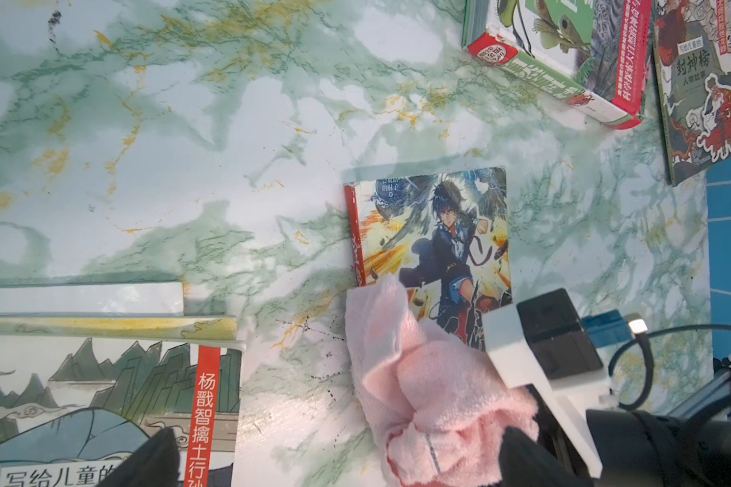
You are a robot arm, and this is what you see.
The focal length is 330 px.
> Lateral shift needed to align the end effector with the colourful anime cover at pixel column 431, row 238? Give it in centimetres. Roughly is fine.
right by 8 cm
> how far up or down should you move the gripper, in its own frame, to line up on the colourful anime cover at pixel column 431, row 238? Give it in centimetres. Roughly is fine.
down by 2 cm
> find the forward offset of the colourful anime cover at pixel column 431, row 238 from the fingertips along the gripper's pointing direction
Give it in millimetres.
189 mm
